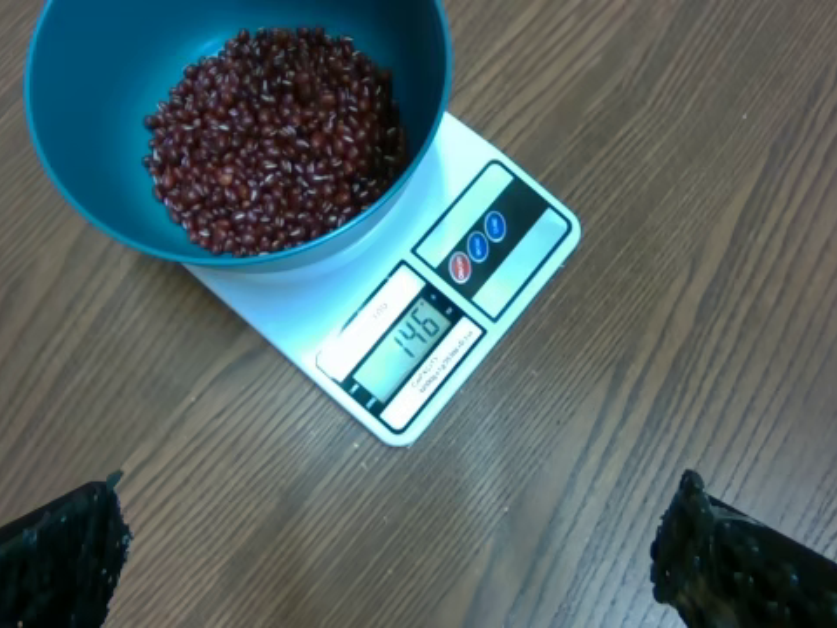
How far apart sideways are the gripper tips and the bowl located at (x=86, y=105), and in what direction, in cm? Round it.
14 cm to the left.
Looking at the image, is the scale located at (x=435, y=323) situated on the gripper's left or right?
I'd say right.
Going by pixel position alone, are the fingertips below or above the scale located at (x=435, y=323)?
In the image, the fingertips are below the scale located at (x=435, y=323).
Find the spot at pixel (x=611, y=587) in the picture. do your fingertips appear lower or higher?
In the picture, the fingertips appear higher than the spot at pixel (x=611, y=587).
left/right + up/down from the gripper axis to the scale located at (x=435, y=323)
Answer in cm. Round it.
Move 2 cm to the right and 6 cm down.
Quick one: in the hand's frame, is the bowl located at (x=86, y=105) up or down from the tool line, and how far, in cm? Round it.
The up/down offset of the bowl located at (x=86, y=105) from the tool axis, in the end effector's frame, is 5 cm up.
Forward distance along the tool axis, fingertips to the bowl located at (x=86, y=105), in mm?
190 mm in the pointing direction.
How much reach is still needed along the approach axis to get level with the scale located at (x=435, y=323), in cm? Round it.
That'd be 18 cm.
